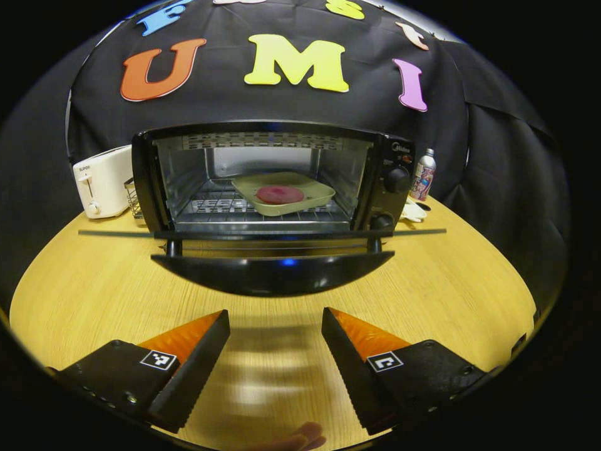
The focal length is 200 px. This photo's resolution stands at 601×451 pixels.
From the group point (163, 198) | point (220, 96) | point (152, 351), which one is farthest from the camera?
point (220, 96)

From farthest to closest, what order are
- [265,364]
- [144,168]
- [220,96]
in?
[220,96] > [144,168] > [265,364]

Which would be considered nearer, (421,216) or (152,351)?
(152,351)

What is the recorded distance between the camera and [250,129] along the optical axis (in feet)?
0.507

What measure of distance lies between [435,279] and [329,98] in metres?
0.557

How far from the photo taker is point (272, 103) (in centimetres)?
44.0

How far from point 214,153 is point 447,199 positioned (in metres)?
0.986

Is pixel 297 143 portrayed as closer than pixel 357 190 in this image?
Yes

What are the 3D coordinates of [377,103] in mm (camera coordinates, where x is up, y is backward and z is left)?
(435, -488, -257)

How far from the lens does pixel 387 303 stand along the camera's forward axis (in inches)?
7.71

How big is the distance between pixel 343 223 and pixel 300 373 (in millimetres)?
194

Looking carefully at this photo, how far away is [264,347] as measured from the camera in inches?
5.58

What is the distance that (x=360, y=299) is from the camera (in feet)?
0.658

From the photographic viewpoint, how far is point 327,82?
1.421 ft

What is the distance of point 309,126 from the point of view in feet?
0.529

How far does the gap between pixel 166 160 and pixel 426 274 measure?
0.376m

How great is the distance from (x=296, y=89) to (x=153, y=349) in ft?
2.044

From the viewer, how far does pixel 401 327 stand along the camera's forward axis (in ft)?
0.544

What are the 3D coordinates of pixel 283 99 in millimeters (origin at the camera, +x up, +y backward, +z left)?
(386, -441, 34)

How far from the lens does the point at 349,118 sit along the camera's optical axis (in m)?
0.504

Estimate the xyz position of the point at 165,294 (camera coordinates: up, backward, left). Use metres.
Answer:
(-0.085, -0.168, 0.144)

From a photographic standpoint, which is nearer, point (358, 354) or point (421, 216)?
point (358, 354)

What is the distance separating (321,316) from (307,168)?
0.299 m
